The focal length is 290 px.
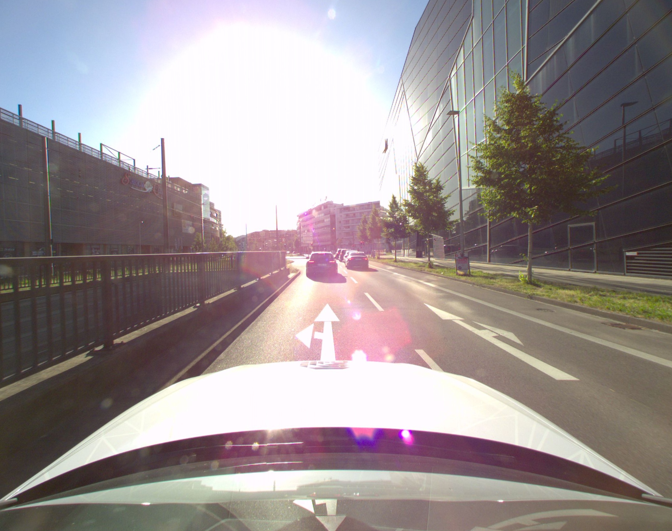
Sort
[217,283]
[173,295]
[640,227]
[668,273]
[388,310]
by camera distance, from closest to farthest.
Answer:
[173,295] → [217,283] → [388,310] → [668,273] → [640,227]

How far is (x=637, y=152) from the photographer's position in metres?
11.4

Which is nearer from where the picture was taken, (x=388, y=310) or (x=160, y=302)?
(x=160, y=302)

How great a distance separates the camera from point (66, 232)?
49.2 metres

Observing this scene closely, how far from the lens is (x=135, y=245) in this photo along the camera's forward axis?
68718 millimetres

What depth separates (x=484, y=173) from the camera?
439 inches

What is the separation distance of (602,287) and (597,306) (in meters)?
3.08

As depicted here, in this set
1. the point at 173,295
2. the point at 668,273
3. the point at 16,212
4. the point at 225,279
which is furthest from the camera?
the point at 16,212

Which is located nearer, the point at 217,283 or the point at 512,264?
the point at 217,283

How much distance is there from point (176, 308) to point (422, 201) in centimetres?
1816

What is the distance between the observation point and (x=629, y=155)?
11.6 m

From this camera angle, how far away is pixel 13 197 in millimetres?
40465

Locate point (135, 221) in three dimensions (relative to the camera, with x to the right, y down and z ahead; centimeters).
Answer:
(-4887, -1047, 6834)

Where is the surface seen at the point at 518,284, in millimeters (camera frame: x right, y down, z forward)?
(6635, 672, 11219)

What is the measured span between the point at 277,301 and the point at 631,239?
13.6 m

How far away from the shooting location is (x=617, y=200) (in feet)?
40.1

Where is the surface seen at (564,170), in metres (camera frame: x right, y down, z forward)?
(7.06, -2.91, 9.40)

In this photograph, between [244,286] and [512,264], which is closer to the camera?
[244,286]

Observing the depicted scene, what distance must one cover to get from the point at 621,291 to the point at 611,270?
196 inches

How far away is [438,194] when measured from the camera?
20.5 metres

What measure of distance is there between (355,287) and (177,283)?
8258 mm

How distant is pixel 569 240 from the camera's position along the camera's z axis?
48.0 feet

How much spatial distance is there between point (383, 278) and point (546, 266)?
28.4ft
